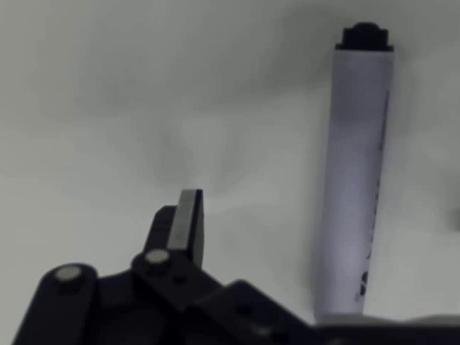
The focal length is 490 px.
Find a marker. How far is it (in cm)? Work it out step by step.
Position in the image: (355, 176)
Edges: (323, 170), (381, 176)
Apparent size = sqrt((381 - 323)**2 + (176 - 170)**2) = 58 px
Physical size ~ 1.7 cm
Distance from the camera = focal length * physical size / apparent size = 490 * 1.7 / 58 = 14.4 cm
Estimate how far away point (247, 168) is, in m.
0.164
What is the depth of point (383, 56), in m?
0.137
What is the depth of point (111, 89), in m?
0.163
